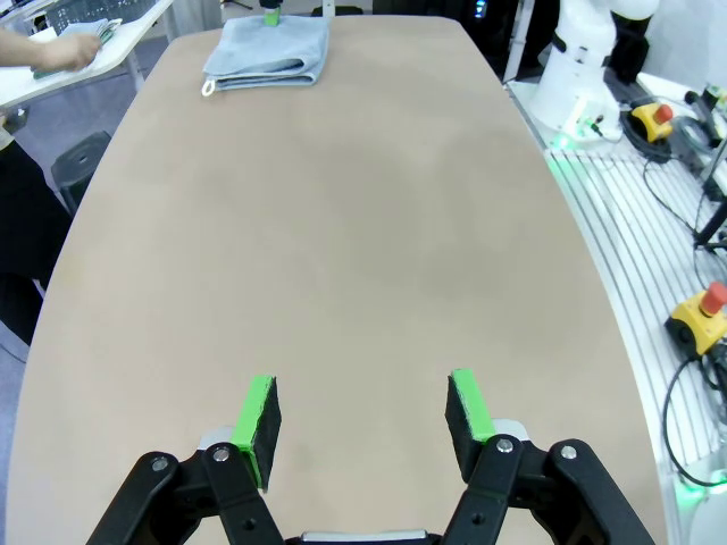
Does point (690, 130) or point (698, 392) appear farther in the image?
point (690, 130)

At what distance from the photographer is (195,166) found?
46.4 cm

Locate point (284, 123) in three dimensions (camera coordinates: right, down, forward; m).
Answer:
(-0.102, -0.206, 0.508)

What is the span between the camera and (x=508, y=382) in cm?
32.2

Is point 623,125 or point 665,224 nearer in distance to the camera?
point 665,224

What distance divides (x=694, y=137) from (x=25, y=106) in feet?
13.15

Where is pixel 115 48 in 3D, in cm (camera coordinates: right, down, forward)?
(-57.7, -54.3, 73.2)

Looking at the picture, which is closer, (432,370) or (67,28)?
(432,370)

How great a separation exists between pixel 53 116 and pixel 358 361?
3052 millimetres

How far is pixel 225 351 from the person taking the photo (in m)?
0.34

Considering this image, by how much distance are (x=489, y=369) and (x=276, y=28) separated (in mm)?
617

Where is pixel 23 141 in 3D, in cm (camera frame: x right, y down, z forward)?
(-232.2, -95.3, 201.6)

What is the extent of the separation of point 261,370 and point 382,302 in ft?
0.39

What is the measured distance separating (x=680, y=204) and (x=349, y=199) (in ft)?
2.30

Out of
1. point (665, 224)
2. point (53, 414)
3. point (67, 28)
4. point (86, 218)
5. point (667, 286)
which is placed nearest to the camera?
point (53, 414)

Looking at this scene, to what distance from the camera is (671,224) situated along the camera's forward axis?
62.1cm

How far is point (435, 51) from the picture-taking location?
63.4 cm

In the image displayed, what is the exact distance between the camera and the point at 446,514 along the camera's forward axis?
0.27 m

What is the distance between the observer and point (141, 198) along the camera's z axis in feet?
1.43

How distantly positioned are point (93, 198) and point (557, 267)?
54.8cm

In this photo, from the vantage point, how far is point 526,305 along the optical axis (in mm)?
361

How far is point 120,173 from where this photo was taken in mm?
464

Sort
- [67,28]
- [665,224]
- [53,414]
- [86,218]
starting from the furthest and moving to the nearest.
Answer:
[67,28]
[665,224]
[86,218]
[53,414]
